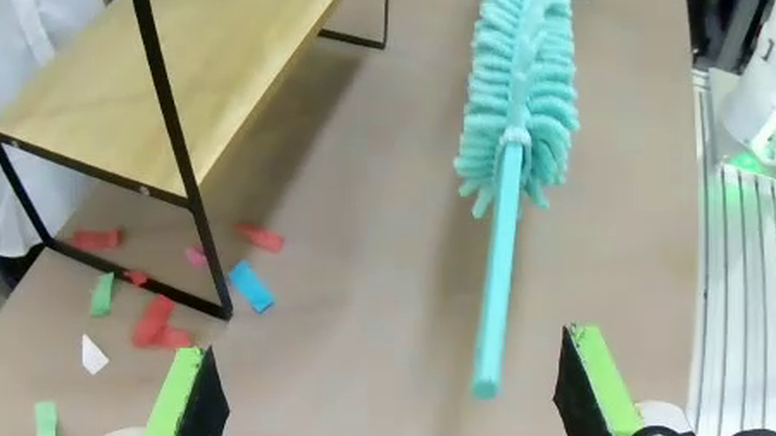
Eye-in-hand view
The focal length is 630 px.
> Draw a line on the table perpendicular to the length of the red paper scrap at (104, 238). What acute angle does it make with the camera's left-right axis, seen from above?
83°
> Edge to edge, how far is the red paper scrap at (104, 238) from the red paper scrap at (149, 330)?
0.078 m
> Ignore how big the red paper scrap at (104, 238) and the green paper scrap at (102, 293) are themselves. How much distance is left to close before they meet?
0.035 m
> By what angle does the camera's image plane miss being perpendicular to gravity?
38°
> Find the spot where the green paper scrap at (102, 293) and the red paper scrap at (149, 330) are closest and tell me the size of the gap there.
0.033 m
